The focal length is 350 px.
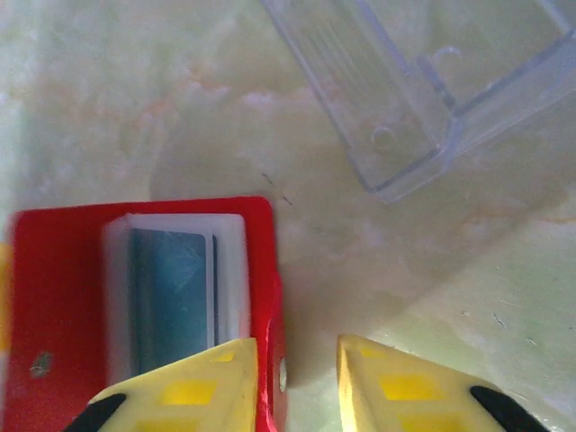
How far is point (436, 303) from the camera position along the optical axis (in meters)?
0.109

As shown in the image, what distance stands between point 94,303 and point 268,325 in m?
0.072

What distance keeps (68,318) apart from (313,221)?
0.099 metres

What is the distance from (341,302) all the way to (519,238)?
0.059m

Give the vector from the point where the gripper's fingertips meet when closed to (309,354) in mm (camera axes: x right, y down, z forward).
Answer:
(5, 16, 40)

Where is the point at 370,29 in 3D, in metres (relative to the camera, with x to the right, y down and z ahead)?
(0.026, -0.062, 0.115)

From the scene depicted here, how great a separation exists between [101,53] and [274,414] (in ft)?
0.648

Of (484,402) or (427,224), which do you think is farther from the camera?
(427,224)

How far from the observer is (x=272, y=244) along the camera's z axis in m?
0.134

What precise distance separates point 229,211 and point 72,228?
2.40 inches

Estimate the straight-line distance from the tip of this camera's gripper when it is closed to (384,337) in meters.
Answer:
0.039

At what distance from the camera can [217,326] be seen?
0.446 ft

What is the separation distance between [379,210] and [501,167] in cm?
3.7

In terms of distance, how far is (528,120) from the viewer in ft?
0.311

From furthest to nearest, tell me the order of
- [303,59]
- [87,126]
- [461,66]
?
[87,126] > [303,59] > [461,66]

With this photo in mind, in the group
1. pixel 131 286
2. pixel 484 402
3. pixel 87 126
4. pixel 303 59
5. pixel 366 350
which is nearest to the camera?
pixel 484 402

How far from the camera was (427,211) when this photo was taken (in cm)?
10.9

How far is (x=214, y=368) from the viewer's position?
2.90 inches

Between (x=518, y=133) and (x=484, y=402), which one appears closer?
(x=484, y=402)

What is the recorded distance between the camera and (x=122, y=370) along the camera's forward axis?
0.148 m

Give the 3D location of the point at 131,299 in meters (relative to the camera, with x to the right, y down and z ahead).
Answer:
(-0.069, 0.036, 0.151)

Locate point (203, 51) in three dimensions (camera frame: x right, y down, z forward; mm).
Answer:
(-38, -72, 152)

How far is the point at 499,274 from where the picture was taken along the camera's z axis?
100 mm

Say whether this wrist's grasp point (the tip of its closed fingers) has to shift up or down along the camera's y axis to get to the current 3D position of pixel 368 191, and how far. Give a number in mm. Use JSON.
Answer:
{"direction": "up", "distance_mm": 45}

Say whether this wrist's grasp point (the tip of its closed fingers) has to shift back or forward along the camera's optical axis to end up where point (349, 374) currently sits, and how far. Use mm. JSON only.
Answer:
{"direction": "back", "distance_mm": 18}

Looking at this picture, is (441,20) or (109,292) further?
(109,292)

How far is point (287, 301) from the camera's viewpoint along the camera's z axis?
0.447ft
